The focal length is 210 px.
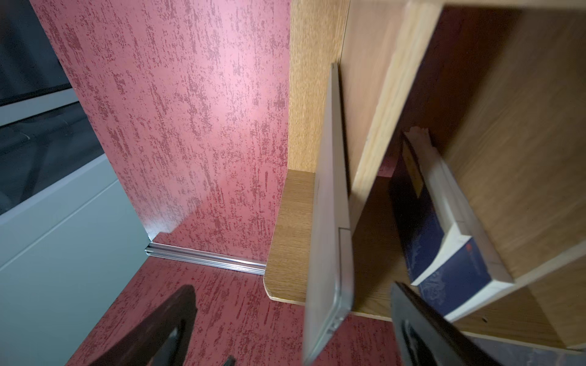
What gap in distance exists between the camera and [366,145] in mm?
107

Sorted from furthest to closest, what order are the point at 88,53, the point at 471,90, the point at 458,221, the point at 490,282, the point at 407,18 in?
the point at 88,53 > the point at 471,90 > the point at 458,221 > the point at 490,282 > the point at 407,18

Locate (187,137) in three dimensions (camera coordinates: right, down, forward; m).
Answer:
(-0.252, -0.097, 0.506)

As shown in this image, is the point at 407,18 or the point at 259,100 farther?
the point at 259,100

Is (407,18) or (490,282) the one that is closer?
(407,18)

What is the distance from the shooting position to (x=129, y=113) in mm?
495

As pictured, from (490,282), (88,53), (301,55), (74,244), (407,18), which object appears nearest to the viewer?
(407,18)

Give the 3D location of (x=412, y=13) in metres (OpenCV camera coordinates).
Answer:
(0.044, -0.056, 0.074)

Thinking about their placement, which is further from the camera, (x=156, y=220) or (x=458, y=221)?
(x=156, y=220)

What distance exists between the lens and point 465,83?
0.258 metres

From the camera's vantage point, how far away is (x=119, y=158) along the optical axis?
0.578 meters

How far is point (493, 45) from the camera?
0.719 feet

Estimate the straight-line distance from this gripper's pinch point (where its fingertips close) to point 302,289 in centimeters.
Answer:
18.9

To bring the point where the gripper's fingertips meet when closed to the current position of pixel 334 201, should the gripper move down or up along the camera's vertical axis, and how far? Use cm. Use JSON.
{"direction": "up", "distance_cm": 3.9}

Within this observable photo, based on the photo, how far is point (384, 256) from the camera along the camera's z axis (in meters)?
0.312

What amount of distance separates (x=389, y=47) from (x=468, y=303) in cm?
24.3

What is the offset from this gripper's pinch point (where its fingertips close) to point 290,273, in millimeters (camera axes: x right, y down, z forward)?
(1, 70, 186)

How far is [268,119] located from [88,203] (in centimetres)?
184.0

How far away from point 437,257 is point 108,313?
87.5cm

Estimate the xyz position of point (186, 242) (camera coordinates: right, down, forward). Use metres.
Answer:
(-0.380, 0.216, 0.757)

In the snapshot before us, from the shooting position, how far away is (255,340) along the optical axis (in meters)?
0.591

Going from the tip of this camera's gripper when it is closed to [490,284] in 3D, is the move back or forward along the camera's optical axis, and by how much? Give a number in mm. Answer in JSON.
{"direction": "forward", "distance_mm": 81}

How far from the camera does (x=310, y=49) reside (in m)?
0.303

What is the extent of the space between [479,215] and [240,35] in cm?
43.5

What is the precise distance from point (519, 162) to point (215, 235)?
0.728 metres

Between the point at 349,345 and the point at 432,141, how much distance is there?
1.883ft

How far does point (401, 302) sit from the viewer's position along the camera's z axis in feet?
0.280
